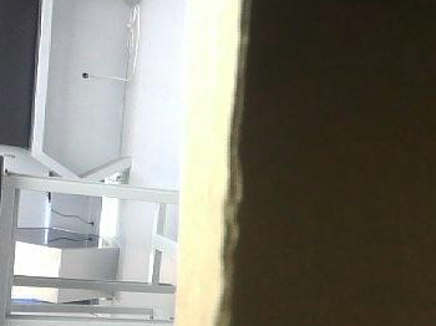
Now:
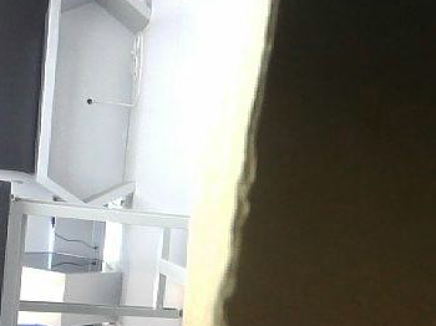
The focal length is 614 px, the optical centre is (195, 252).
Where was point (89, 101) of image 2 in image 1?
[84, 75]
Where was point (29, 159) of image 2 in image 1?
[24, 134]
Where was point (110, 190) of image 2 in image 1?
[106, 166]
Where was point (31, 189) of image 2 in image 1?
[25, 164]
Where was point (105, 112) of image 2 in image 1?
[101, 86]
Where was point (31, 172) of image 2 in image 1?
[26, 147]
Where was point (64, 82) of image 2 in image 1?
[59, 55]
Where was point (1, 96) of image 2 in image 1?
out of view
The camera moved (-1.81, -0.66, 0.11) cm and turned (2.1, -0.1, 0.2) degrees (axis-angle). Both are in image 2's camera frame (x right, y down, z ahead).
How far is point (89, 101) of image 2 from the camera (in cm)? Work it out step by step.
Match in image 1: (84, 75)
Lens distortion: small
Corrected for the turn = (84, 75) rotated by (-2.1, 0.1, -0.2) degrees = (86, 100)
Shift in x = 86 − 89 = -3 px, too small to triangulate
Depth by eye ≈ 465.0 cm
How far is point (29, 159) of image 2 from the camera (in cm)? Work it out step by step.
Match in image 1: (24, 134)
Lens distortion: small
Corrected for the turn = (24, 134) rotated by (-2.1, 0.1, -0.2) degrees = (26, 158)
Shift in x = 26 − 29 = -3 px, too small to triangulate
Depth by eye ≈ 461.5 cm
